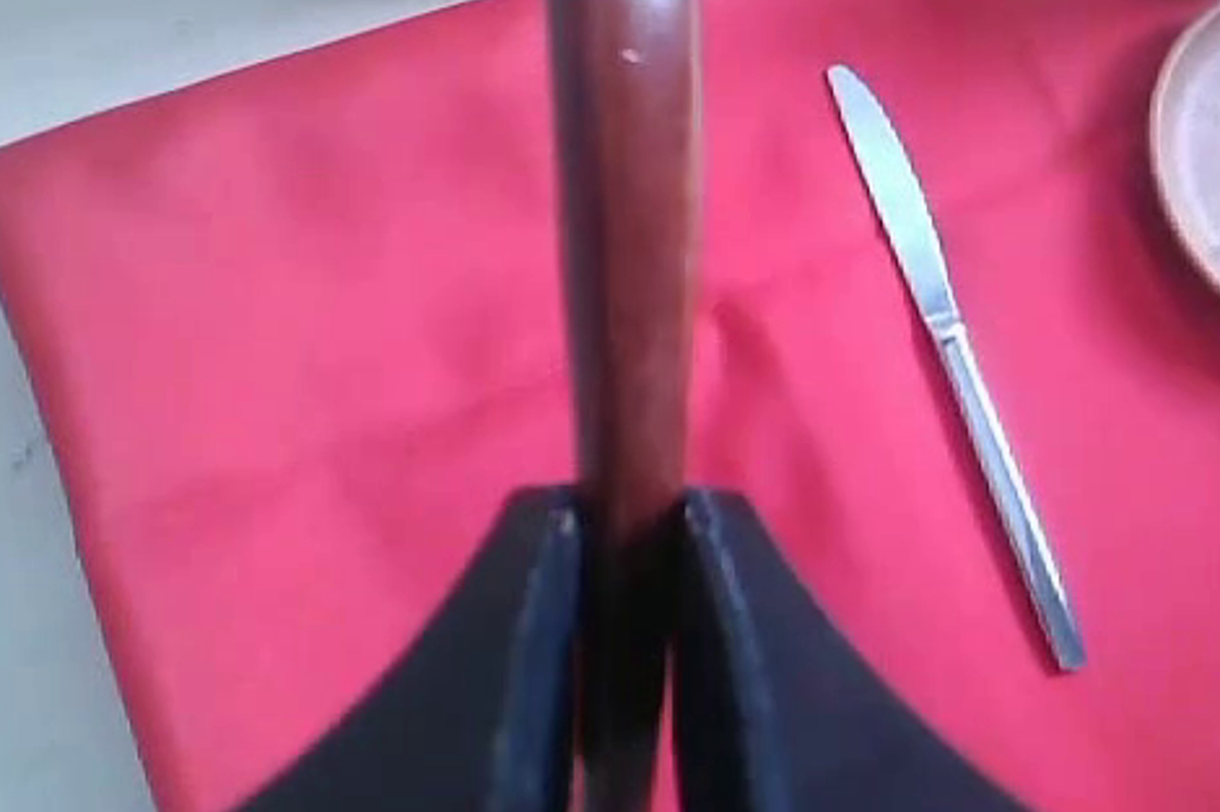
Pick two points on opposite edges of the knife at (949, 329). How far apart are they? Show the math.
Actual size ≈ 20.7 cm
Endpoints: (846, 69), (1082, 662)
Size in the image = √((1082 - 846)² + (662 - 69)²) = 638 px
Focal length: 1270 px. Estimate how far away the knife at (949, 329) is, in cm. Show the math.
Distance = focal length · actual size / size in the image = 1270 · 20.7 / 638 = 41.2 cm
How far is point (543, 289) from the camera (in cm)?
41.2
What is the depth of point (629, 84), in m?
0.086
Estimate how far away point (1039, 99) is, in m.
0.455
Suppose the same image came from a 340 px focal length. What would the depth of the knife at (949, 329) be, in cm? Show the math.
Distance = focal length · actual size / size in the image = 340 · 20.7 / 638 = 11.0 cm
